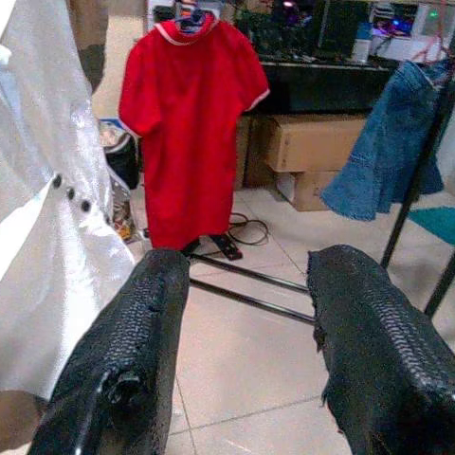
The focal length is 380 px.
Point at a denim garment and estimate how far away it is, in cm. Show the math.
Location: (392, 143)
Edge pixels: (350, 217), (442, 60)
Size in the image = √((442 - 350)² + (217 - 60)²) = 182 px
Physical size ≈ 40.9 cm
Depth = focal length · physical size / size in the image = 380 · 40.9 / 182 = 85.4 cm
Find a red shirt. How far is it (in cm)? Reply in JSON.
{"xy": [192, 114], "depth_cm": 105.4}
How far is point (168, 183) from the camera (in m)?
1.112
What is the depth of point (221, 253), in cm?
137.3
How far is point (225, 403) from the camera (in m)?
0.901
